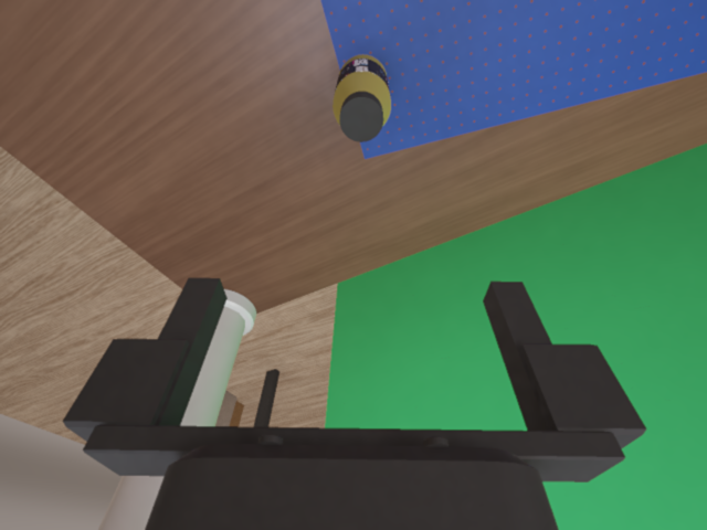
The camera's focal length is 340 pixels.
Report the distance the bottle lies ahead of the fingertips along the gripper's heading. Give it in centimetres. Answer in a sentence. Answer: The remaining forward travel before the fingers are even with the bottle is 15.4 cm.
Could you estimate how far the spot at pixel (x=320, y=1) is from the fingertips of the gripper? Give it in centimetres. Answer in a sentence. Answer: Measured at the fingertips, my distance to the spot at pixel (x=320, y=1) is 25.4 cm.
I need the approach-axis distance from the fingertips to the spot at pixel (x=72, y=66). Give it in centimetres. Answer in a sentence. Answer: Moving straight along its axis, the tool tip reaches the level of the spot at pixel (x=72, y=66) after 25.0 cm.
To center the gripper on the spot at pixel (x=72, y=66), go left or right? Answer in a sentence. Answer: To reach the spot at pixel (x=72, y=66), the hand has to go left.
